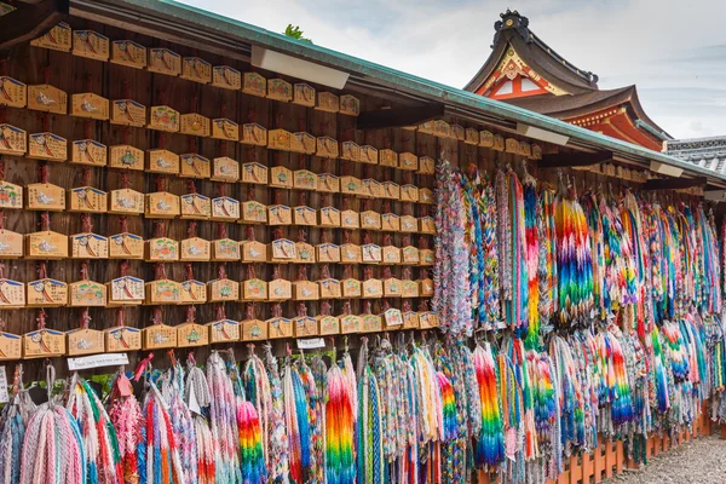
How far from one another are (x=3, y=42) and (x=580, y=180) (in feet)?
15.5

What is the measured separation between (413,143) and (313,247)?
1110 millimetres

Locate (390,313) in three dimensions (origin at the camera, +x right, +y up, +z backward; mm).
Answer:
(158, -419, -4160)

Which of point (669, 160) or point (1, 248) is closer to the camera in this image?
point (1, 248)

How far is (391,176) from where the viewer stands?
168 inches

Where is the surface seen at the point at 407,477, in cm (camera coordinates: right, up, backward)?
(26, -137, -417)

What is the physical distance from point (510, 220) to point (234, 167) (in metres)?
2.31

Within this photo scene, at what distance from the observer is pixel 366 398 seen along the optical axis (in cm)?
395

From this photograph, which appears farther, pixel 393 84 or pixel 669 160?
pixel 669 160

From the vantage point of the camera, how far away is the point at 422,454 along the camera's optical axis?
427cm

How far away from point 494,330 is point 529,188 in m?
1.08

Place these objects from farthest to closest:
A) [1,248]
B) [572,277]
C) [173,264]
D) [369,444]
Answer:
[572,277] > [369,444] > [173,264] > [1,248]

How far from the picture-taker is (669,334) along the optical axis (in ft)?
22.7

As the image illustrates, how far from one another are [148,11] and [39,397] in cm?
149

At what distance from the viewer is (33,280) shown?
2682 mm

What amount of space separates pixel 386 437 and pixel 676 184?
436 cm

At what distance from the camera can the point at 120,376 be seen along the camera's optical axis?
9.44 feet

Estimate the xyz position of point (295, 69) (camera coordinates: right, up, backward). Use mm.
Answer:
(-275, 706, -2930)

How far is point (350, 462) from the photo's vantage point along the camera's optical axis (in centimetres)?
376

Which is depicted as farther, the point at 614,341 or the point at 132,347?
the point at 614,341

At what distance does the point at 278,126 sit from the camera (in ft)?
11.8

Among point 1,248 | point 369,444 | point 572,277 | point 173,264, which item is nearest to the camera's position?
point 1,248

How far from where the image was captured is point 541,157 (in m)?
5.48
